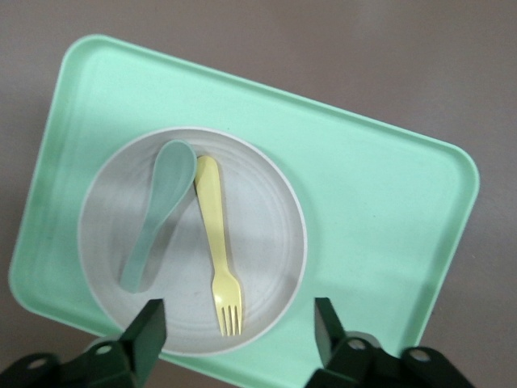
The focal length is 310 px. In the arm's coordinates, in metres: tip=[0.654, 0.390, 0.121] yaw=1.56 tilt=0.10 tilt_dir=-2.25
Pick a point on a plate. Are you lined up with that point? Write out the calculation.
Plate: pixel (266, 234)
Spot straight below the gripper: (258, 253)
Error right in the picture ≈ 0.008 m
Error up in the picture ≈ 0.017 m
Picture right, in the arm's axes = (cos(yaw), sin(yaw)) = (cos(1.56), sin(1.56)) = (0.011, 1.000)
Picture up, in the arm's axes = (-sin(yaw), cos(yaw)) = (-1.000, 0.011)
Move = error right × picture right + error up × picture up = 0.008 × (0.011, 1.000) + 0.017 × (-1.000, 0.011) = (-0.017, 0.008) m
Goal = tip + move = (0.654, 0.390) + (-0.017, 0.008) = (0.637, 0.398) m
Length of the move = √((-0.017)² + 0.008²) = 0.019 m
Lined up (within 0.02 m)? 0.019 < 0.02, so yes
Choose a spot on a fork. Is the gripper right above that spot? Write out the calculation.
Fork: pixel (224, 284)
Spot straight below the gripper: (258, 253)
Error right in the picture ≈ -0.030 m
Error up in the picture ≈ -0.027 m
Picture right, in the arm's axes = (cos(yaw), sin(yaw)) = (cos(1.56), sin(1.56)) = (0.011, 1.000)
Picture up, in the arm's axes = (-sin(yaw), cos(yaw)) = (-1.000, 0.011)
Move = error right × picture right + error up × picture up = -0.030 × (0.011, 1.000) + (-0.027) × (-1.000, 0.011) = (0.027, -0.030) m
Goal = tip + move = (0.654, 0.390) + (0.027, -0.030) = (0.681, 0.360) m
Length of the move = √(0.027² + (-0.030)²) = 0.040 m
Lined up (within 0.02 m)? 0.040 ≥ 0.02, so no
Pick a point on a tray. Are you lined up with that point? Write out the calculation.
Tray: pixel (386, 193)
Spot straight below the gripper: (258, 253)
Error right in the picture ≈ 0.114 m
Error up in the picture ≈ 0.053 m
Picture right, in the arm's axes = (cos(yaw), sin(yaw)) = (cos(1.56), sin(1.56)) = (0.011, 1.000)
Picture up, in the arm's axes = (-sin(yaw), cos(yaw)) = (-1.000, 0.011)
Move = error right × picture right + error up × picture up = 0.114 × (0.011, 1.000) + 0.053 × (-1.000, 0.011) = (-0.052, 0.115) m
Goal = tip + move = (0.654, 0.390) + (-0.052, 0.115) = (0.602, 0.505) m
Length of the move = √((-0.052)² + 0.115²) = 0.126 m
Lined up (within 0.02 m)? 0.126 ≥ 0.02, so no
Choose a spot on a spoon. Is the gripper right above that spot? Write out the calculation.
Spoon: pixel (174, 167)
Spot straight below the gripper: (258, 253)
Error right in the picture ≈ -0.069 m
Error up in the picture ≈ 0.078 m
Picture right, in the arm's axes = (cos(yaw), sin(yaw)) = (cos(1.56), sin(1.56)) = (0.011, 1.000)
Picture up, in the arm's axes = (-sin(yaw), cos(yaw)) = (-1.000, 0.011)
Move = error right × picture right + error up × picture up = -0.069 × (0.011, 1.000) + 0.078 × (-1.000, 0.011) = (-0.079, -0.068) m
Goal = tip + move = (0.654, 0.390) + (-0.079, -0.068) = (0.575, 0.322) m
Length of the move = √((-0.079)² + (-0.068)²) = 0.104 m
Lined up (within 0.02 m)? 0.104 ≥ 0.02, so no
